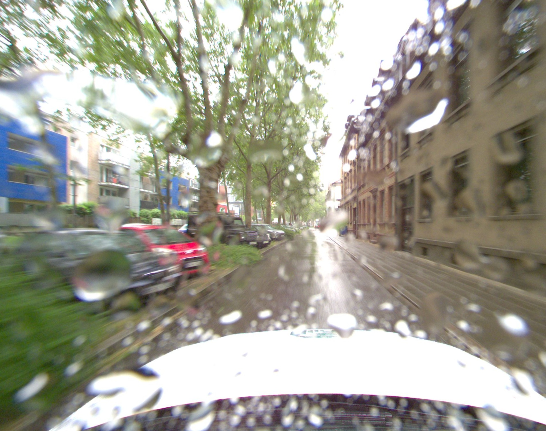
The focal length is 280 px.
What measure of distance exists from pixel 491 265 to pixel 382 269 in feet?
10.6

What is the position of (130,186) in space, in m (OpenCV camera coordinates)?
(-19.58, -3.96, 42.81)

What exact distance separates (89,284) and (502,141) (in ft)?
29.4

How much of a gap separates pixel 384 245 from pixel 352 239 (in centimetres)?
830

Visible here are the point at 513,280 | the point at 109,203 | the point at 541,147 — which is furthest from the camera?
the point at 109,203

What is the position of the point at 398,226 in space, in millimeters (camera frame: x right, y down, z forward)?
(6578, 582, 13746)

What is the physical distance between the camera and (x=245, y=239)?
566 inches

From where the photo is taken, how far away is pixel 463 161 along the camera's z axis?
7.83 meters

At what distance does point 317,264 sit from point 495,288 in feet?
19.8

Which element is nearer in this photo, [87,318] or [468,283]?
[87,318]

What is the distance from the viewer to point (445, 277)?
6.95 meters

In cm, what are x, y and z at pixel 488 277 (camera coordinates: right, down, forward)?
(540, 153, 626)

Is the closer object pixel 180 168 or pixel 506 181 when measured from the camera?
pixel 506 181

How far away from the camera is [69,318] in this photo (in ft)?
11.1

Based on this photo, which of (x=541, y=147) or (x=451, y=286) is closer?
(x=541, y=147)

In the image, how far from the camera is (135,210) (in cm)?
4388

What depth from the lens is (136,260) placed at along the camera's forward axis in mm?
5974

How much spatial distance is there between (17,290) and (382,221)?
687 inches

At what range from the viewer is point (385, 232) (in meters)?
16.4

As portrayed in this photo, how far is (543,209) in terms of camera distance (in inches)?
186

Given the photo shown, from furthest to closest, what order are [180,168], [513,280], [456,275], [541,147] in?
[180,168] → [456,275] → [513,280] → [541,147]

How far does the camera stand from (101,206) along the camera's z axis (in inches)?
1530

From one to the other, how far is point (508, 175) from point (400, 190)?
7856 mm
